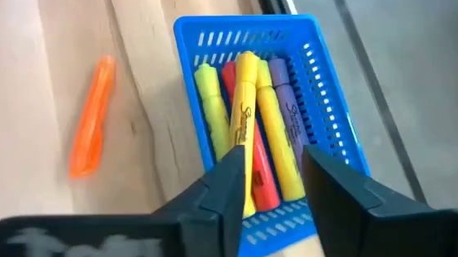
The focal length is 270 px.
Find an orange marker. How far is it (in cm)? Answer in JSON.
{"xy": [93, 115], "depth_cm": 17.8}
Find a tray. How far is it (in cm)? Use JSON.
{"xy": [320, 76], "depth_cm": 20.9}
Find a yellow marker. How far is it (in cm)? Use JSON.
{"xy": [245, 107], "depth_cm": 19.1}
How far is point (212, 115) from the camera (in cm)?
19.4
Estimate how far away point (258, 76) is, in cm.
22.2
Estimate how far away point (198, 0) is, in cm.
24.2
